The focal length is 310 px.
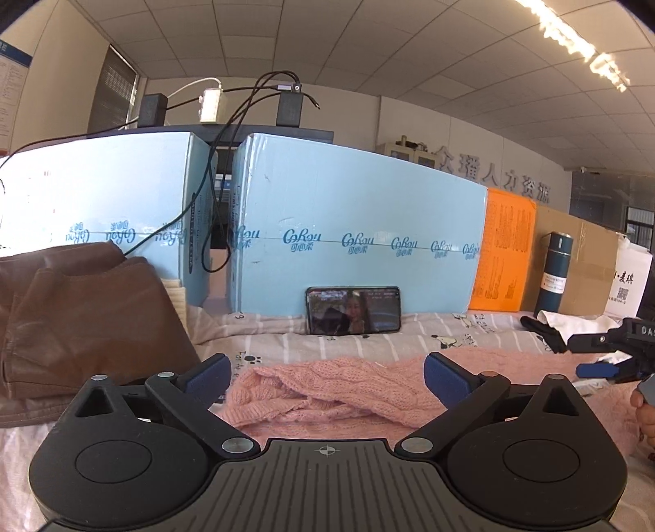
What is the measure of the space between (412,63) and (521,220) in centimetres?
295.8

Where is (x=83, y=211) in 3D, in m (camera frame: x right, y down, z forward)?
(-0.358, -0.104, 0.330)

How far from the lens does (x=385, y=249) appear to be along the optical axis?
470 millimetres

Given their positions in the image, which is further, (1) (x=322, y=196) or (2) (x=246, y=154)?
(1) (x=322, y=196)

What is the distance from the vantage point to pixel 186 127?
1.295 ft

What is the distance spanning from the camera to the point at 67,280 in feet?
0.81

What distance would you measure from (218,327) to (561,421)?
360 mm

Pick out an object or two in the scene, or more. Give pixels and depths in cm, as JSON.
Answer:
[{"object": "pink sweater", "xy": [340, 389], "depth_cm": 25.9}]

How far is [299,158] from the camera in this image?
38.2cm

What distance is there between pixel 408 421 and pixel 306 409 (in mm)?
88

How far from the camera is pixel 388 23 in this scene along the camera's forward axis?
74.14 inches

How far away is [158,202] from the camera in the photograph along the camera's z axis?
349 millimetres

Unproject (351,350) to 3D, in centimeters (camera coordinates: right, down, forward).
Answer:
(2.8, 8.5, 37.7)

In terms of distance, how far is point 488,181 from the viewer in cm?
428.8

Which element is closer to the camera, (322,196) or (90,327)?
(90,327)

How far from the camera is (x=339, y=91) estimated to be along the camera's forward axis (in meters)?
3.61

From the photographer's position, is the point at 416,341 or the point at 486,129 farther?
the point at 486,129

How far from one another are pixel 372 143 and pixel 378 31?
188.4 centimetres
